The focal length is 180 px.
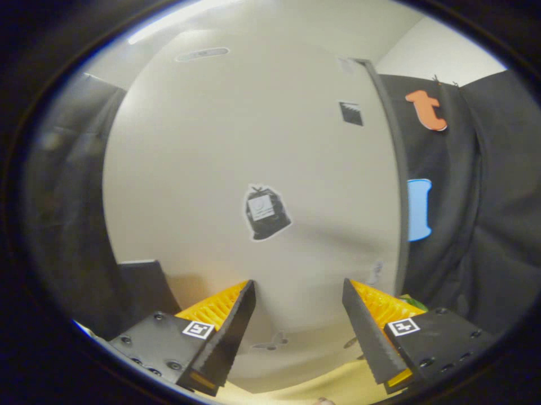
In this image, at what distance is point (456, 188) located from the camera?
1.541 ft

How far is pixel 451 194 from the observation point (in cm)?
48.6

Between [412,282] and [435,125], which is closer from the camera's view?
[435,125]

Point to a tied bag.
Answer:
[266,214]

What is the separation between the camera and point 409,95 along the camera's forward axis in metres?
0.51

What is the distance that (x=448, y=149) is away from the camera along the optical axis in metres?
0.47

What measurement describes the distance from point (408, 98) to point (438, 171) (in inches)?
16.27

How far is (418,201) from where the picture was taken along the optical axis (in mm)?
565

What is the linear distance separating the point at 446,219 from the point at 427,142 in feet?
1.28

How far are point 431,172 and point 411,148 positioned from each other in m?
0.15

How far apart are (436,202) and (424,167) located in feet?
0.58

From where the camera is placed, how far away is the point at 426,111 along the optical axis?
490 millimetres

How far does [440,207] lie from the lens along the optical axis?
1.702 ft

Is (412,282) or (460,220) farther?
(412,282)

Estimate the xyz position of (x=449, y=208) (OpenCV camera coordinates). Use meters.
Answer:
(0.734, 0.021, 0.494)

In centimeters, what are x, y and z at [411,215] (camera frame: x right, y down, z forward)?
(56.1, 5.7, 58.3)

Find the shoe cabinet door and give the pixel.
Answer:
[252,169]

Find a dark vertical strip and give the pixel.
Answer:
(403, 181)

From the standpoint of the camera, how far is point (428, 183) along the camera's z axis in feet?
1.77

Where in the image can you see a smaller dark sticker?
(351, 113)
